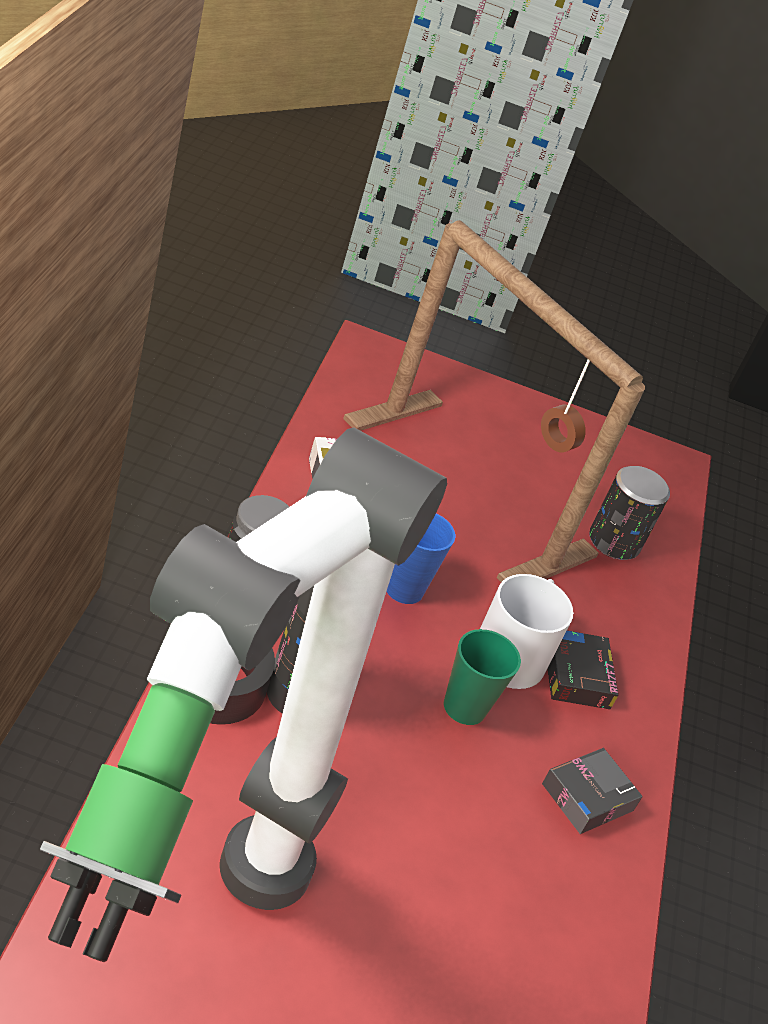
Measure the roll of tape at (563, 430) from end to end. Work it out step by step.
Physical size ≈ 5.4 cm
Edge pixels: (556, 407), (570, 449)
Size in the image = √((570 - 556)² + (449 - 407)²) = 44 px
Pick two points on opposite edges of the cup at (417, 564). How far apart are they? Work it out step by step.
Physical size ≈ 11.7 cm
Edge pixels: (397, 601), (444, 518)
Size in the image = √((444 - 397)² + (601 - 518)²) = 95 px
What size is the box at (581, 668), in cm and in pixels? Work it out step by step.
Physical size ≈ 7.9 cm
Edge pixels: (550, 663), (614, 674)
Size in the image = √((614 - 550)² + (674 - 663)²) = 65 px
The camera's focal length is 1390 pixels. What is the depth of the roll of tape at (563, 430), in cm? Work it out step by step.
Depth = focal length · physical size / size in the image = 1390 · 5.4 / 44 = 170.6 cm
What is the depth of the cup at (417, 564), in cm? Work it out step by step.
Depth = focal length · physical size / size in the image = 1390 · 11.7 / 95 = 171.2 cm
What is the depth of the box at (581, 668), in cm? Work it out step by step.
Depth = focal length · physical size / size in the image = 1390 · 7.9 / 65 = 168.9 cm
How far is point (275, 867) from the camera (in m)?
1.312
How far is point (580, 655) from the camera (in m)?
1.658
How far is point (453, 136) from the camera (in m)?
3.325
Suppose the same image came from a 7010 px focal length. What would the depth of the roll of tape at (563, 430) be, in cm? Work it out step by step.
Depth = focal length · physical size / size in the image = 7010 · 5.4 / 44 = 860.3 cm
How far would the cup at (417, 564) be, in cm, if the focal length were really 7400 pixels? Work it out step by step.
Depth = focal length · physical size / size in the image = 7400 · 11.7 / 95 = 911.4 cm
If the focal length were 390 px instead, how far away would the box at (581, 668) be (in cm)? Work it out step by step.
Depth = focal length · physical size / size in the image = 390 · 7.9 / 65 = 47.4 cm
